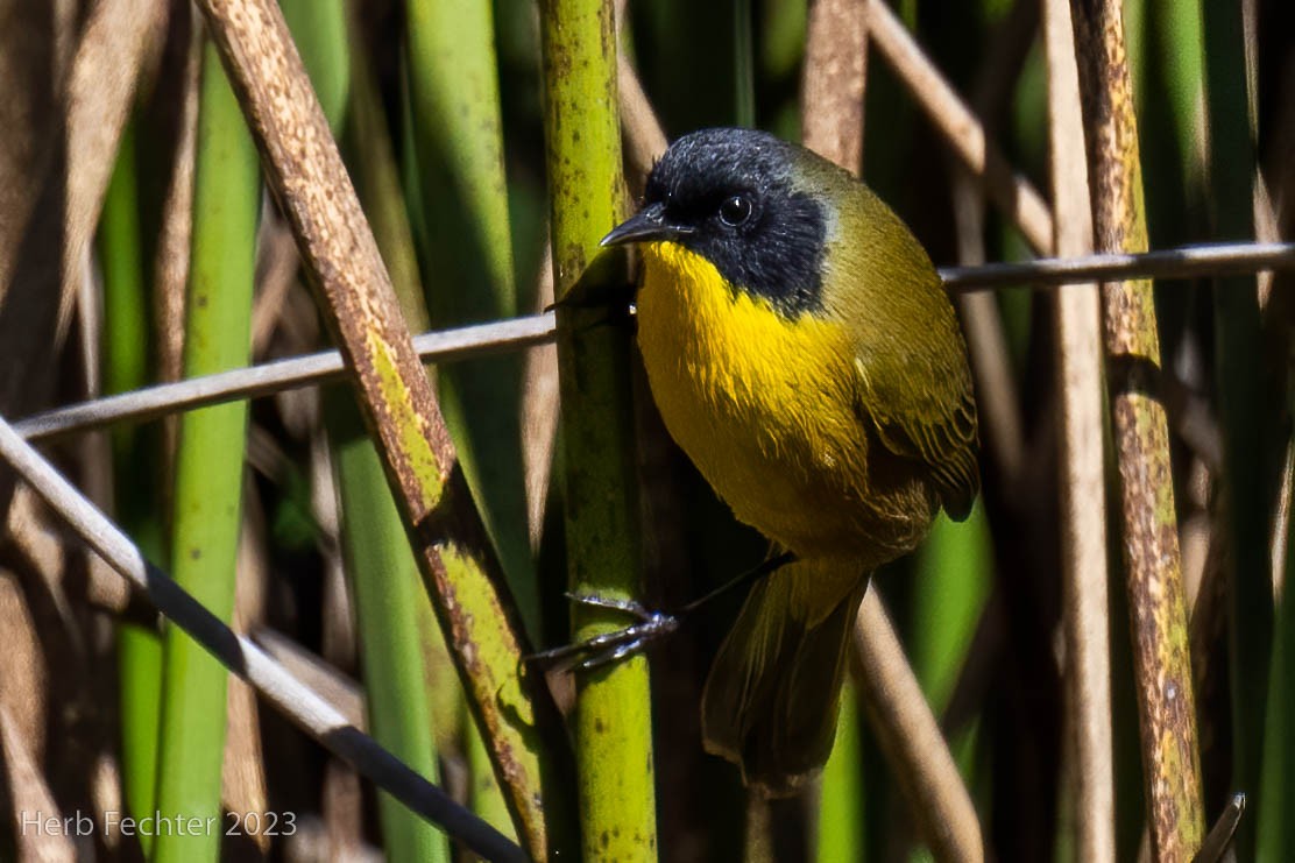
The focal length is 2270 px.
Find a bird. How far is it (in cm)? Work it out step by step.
Location: (799, 409)
Edges: (768, 134), (825, 761)
Size in the image = sqrt((825 - 768)^2 + (761 - 134)^2) = 630 px
Real size ≈ 11.5 cm
Distance from the camera = focal length * real size / size in the image = 2270 * 11.5 / 630 = 41.4 cm
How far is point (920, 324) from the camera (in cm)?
42.6
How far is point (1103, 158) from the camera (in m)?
0.405
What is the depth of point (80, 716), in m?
0.460
